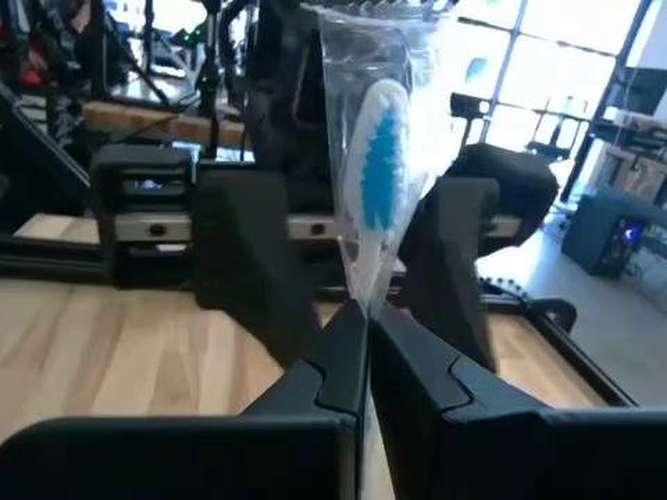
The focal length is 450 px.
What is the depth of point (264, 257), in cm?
14.0
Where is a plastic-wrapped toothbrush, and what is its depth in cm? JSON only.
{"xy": [375, 182], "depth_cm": 10.6}
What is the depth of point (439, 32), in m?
0.116
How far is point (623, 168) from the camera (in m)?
3.493
